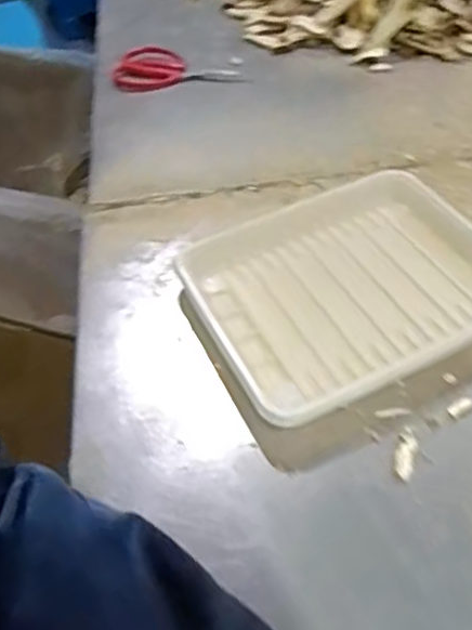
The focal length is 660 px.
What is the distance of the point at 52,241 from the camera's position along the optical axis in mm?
882

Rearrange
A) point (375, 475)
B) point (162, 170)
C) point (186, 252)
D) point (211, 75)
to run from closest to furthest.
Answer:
point (375, 475)
point (186, 252)
point (162, 170)
point (211, 75)

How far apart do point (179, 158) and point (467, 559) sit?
1.584 ft

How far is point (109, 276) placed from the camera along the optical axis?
630 mm

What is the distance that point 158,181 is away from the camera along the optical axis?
0.707 meters

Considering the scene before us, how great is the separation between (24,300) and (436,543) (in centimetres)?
68.5

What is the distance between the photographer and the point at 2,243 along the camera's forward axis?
0.885m

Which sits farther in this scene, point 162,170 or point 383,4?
point 383,4

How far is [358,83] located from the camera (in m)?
0.807

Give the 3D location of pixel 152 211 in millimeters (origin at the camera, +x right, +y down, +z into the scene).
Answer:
(-89, -110, 684)

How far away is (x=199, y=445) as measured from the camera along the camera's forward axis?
1.667 feet

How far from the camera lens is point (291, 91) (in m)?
0.813

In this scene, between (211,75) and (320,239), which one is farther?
(211,75)

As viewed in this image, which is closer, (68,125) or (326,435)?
(326,435)

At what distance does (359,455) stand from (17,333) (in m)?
0.649

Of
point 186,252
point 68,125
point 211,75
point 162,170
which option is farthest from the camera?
point 68,125

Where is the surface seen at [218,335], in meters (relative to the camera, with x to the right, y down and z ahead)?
(-0.015, 0.015, 0.541)

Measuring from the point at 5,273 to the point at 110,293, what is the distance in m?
0.374

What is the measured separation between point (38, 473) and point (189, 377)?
0.645 ft

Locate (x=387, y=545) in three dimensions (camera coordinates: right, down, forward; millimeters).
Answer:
(98, 147, 458)

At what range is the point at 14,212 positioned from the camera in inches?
33.59

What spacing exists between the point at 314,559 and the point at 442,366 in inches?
6.99

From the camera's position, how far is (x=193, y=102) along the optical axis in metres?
0.797
